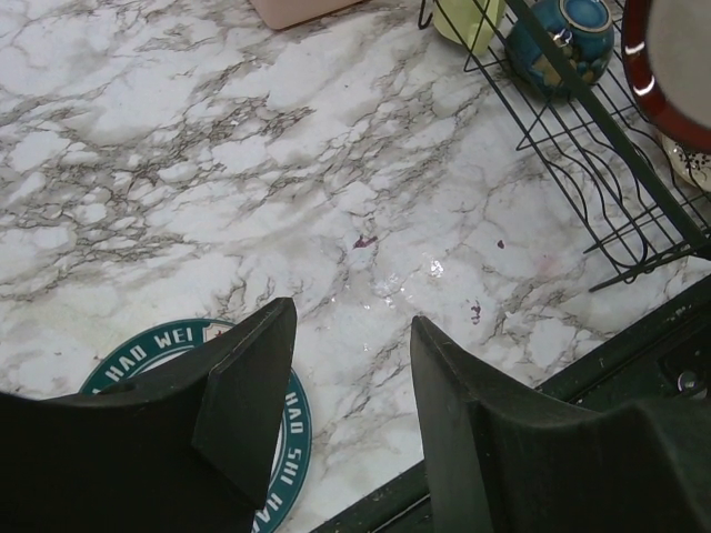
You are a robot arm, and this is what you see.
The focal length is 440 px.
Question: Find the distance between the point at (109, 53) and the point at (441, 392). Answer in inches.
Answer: 22.4 in

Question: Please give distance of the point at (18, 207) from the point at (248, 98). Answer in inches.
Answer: 10.2 in

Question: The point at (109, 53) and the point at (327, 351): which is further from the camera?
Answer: the point at (109, 53)

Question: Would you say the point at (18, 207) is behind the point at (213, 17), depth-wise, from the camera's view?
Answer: no

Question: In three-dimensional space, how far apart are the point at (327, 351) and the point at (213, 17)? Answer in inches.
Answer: 16.8 in

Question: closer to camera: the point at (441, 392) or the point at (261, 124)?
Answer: the point at (441, 392)

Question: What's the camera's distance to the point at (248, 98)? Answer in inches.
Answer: 19.4 in

